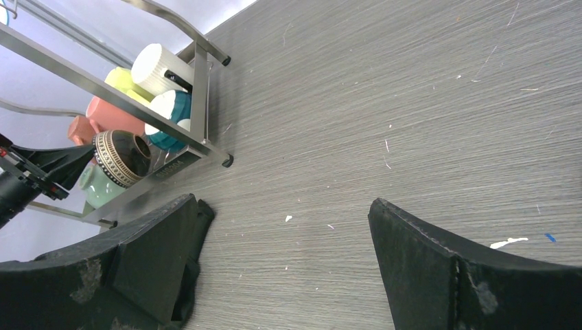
Q1. For this image, determine the depth of pixel (182, 237).
1) 13 cm
2) 39 cm
3) 23 cm
A1. 1) 13 cm

Q2. What is the depth value of pixel (539, 103)?
1) 262 cm
2) 26 cm
3) 122 cm
4) 57 cm
A2. 2) 26 cm

Q3. which is deeper pixel (199, 103) or pixel (230, 238)
1) pixel (230, 238)
2) pixel (199, 103)
A3. 2) pixel (199, 103)

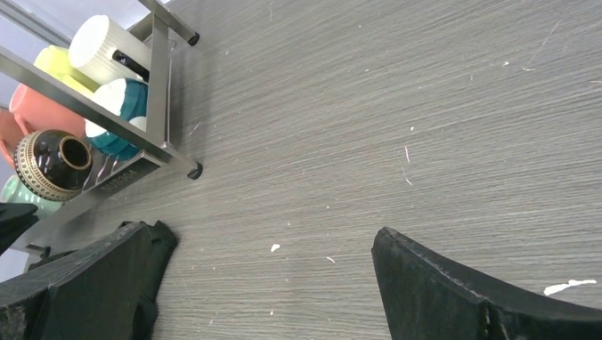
Q4. For this image, determine the depth of pixel (323, 125).
1) 70 cm
2) 41 cm
A4. 2) 41 cm

Q5. What is the depth value of pixel (211, 259)?
1) 76 cm
2) 42 cm
3) 23 cm
A5. 2) 42 cm

Q6. which is deeper pixel (331, 220) or pixel (35, 207)
1) pixel (331, 220)
2) pixel (35, 207)
A6. 2) pixel (35, 207)

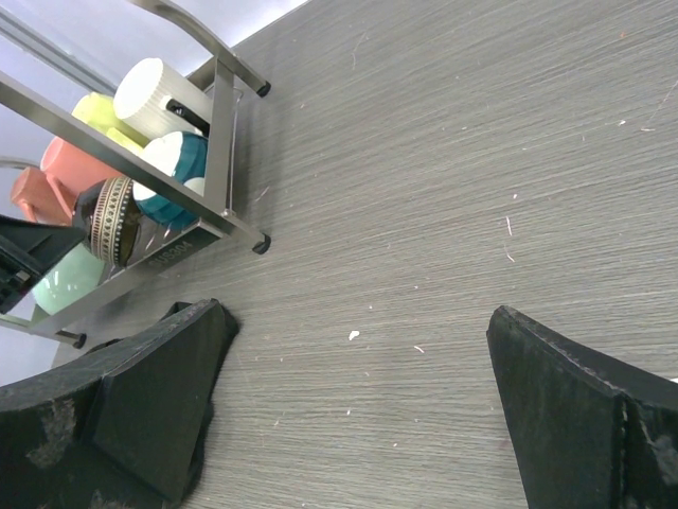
Q7. For this image, determine the depth of pixel (48, 206).
1) 66 cm
2) 192 cm
3) 112 cm
A7. 1) 66 cm

Q8. What is the depth value of pixel (175, 407)?
1) 4 cm
2) 12 cm
3) 20 cm
4) 7 cm
A8. 2) 12 cm

Q9. which is deeper pixel (622, 350) or pixel (300, 252)
1) pixel (300, 252)
2) pixel (622, 350)
A9. 1) pixel (300, 252)

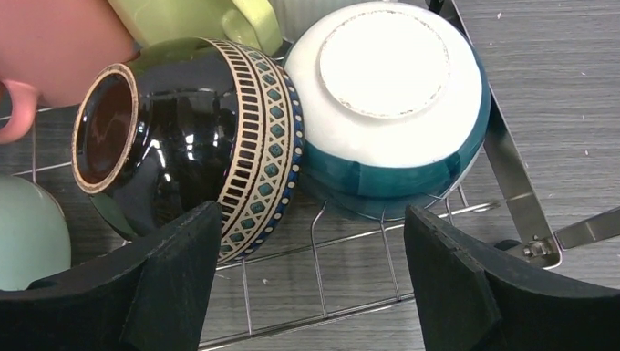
Q10. For this image, determine the depth of pixel (147, 94).
1) 15 cm
2) 22 cm
3) 46 cm
4) 31 cm
A10. 1) 15 cm

Q11. What is the depth value of pixel (282, 304)?
1) 25 cm
2) 55 cm
3) 37 cm
A11. 1) 25 cm

Q12. which is deeper pixel (473, 249) or pixel (86, 340)
1) pixel (473, 249)
2) pixel (86, 340)
A12. 1) pixel (473, 249)

